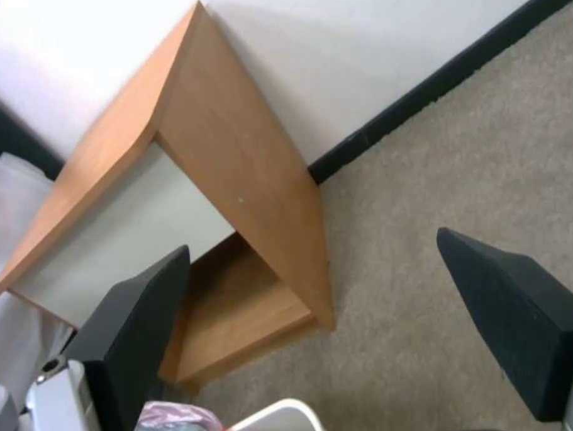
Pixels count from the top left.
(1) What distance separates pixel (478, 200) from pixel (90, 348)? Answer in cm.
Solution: About 63.2cm.
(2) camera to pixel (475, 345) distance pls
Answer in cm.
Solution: About 45.6cm.
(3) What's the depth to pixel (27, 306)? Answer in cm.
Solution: About 57.9cm.
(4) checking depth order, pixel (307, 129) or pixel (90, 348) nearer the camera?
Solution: Pixel (90, 348).
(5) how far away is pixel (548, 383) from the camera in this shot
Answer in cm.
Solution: About 7.1cm.
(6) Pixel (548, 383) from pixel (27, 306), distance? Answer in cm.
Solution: About 75.3cm.
